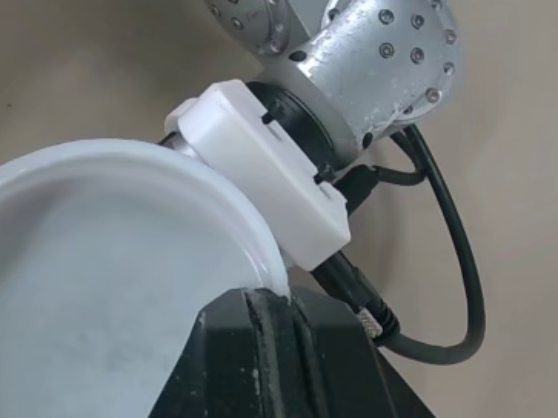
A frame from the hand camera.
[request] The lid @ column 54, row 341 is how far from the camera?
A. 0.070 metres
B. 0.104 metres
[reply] B
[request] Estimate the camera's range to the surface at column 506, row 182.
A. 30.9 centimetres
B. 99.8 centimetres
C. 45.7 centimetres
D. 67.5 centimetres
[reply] A
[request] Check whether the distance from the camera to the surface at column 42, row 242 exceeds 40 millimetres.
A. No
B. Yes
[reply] B
